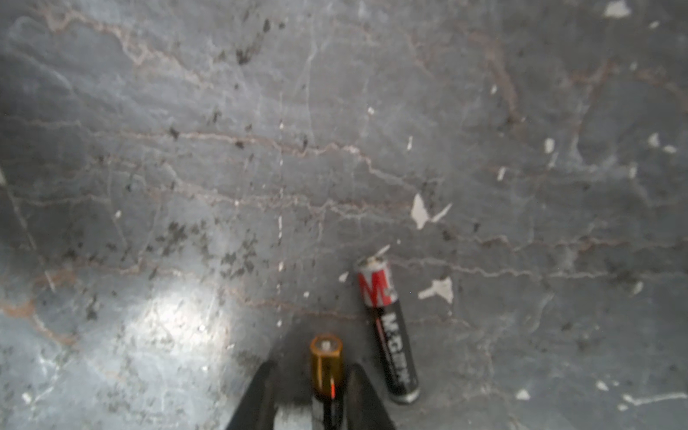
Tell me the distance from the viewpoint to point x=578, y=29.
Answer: Close to 91 mm.
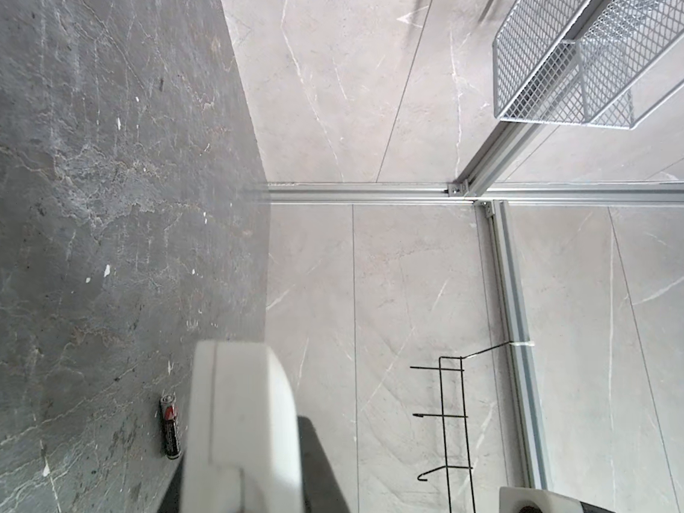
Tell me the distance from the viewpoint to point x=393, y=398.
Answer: Close to 840 mm.
